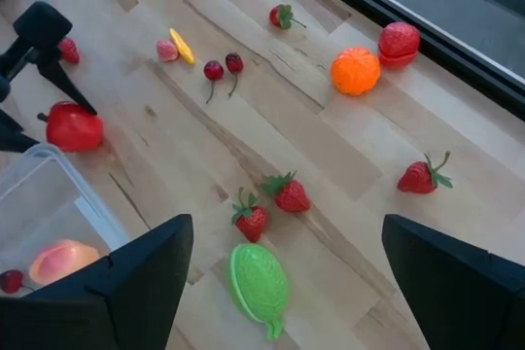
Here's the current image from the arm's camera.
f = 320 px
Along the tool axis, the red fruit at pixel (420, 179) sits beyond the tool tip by 17.7 cm.
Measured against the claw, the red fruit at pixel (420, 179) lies right.
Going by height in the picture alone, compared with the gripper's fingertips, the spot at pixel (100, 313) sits lower.
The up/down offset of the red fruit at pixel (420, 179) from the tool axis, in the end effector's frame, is 5.3 cm down.
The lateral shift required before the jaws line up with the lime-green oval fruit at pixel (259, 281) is 1.7 cm to the left.
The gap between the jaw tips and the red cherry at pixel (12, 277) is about 36.0 cm.
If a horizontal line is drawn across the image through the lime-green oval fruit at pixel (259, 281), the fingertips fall above it.
